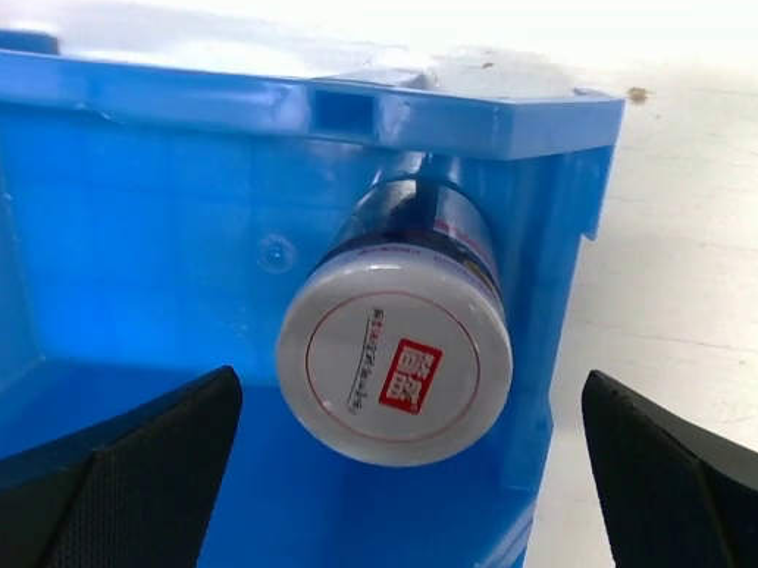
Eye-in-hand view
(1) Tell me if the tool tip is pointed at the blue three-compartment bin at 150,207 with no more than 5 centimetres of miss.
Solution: no
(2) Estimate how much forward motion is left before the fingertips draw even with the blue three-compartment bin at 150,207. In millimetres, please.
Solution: approximately 98 millimetres
